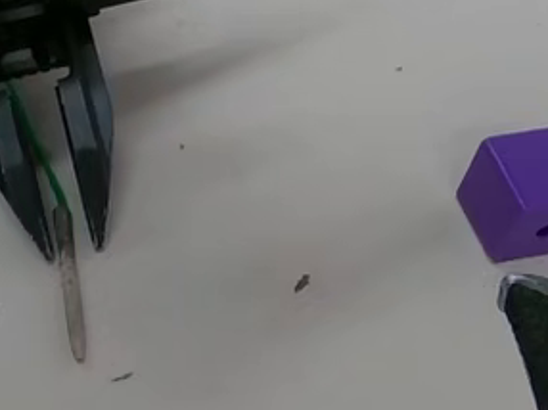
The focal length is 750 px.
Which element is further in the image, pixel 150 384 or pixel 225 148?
pixel 225 148

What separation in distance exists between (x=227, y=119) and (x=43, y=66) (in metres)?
0.07

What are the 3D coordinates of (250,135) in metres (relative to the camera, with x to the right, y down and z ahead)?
(-0.009, -0.025, 0.269)

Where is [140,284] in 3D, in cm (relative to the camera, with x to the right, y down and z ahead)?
(-4.1, 2.4, 22.6)

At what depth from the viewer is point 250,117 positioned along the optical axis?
10.78 inches

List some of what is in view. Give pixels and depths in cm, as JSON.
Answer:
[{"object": "purple block", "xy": [529, 192], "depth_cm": 22.7}]

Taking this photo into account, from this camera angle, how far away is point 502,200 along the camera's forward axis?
23.4 centimetres

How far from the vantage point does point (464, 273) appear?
24.2 cm

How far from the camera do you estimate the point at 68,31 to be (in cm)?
23.7

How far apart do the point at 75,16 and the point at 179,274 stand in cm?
8.9

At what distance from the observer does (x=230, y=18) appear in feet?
1.00

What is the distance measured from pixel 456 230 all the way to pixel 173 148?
98 mm

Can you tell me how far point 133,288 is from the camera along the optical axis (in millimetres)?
225

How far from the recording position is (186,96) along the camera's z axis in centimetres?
27.7

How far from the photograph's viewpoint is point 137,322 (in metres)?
0.22

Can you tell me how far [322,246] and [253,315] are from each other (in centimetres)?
3.5
